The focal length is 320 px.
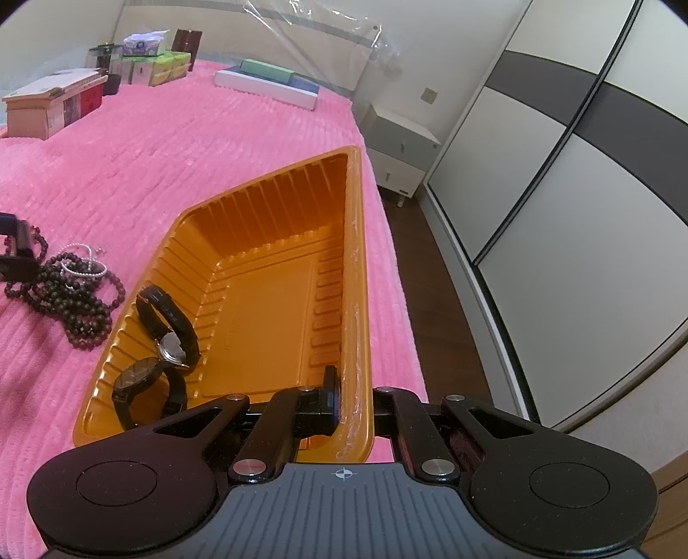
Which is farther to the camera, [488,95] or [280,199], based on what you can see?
[488,95]

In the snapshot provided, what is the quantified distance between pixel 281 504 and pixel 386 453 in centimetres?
21.0

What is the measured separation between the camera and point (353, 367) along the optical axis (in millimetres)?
111

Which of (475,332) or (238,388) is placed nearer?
(238,388)

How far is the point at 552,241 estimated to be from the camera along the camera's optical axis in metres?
1.035

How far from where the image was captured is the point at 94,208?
312 millimetres

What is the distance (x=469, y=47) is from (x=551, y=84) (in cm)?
68.7

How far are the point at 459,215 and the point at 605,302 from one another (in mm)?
1007

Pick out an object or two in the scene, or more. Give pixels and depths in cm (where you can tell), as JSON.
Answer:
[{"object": "silver bracelet", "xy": [82, 262]}, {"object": "wooden box", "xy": [47, 107]}, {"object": "nightstand", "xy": [399, 146], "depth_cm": 161.5}, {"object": "orange plastic tray", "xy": [275, 301], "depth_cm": 24.5}]

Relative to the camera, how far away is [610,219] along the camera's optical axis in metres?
0.779

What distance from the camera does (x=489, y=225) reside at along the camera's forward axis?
4.606 ft

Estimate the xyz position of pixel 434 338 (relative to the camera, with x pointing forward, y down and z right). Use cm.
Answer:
(123.2, 16.2, 35.4)

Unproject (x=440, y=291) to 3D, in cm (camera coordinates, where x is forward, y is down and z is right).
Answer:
(145.8, -2.6, 44.6)

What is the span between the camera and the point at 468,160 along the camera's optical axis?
163.0cm

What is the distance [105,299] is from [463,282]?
4.787ft

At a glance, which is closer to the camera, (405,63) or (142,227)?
(142,227)

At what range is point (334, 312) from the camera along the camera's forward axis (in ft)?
0.721

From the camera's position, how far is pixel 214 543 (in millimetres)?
36
